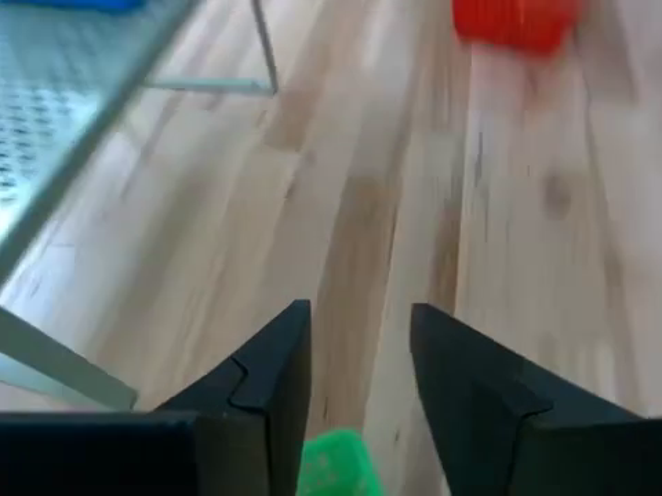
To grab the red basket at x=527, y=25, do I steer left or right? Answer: right
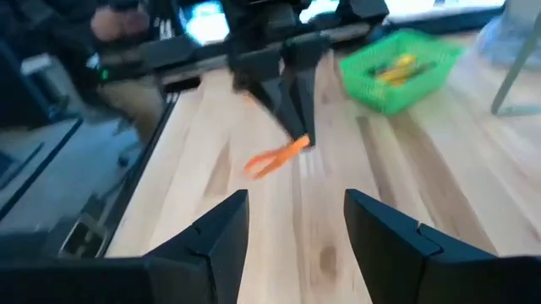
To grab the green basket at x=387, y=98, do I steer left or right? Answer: right
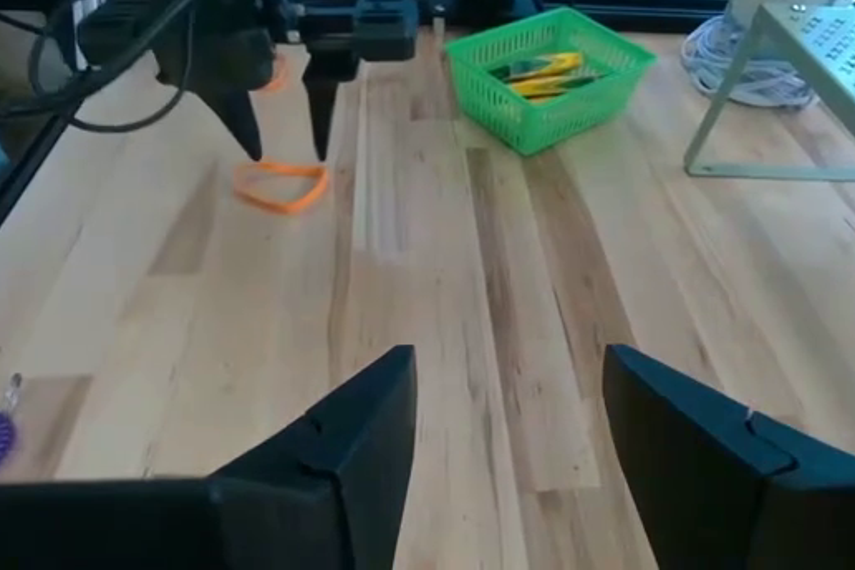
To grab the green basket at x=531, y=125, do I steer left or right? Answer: right
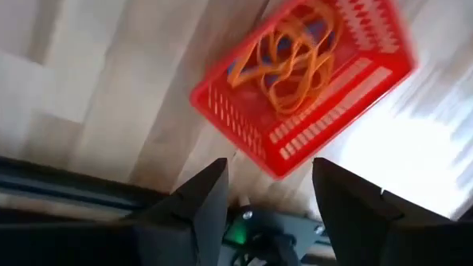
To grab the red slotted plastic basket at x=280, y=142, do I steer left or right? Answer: right
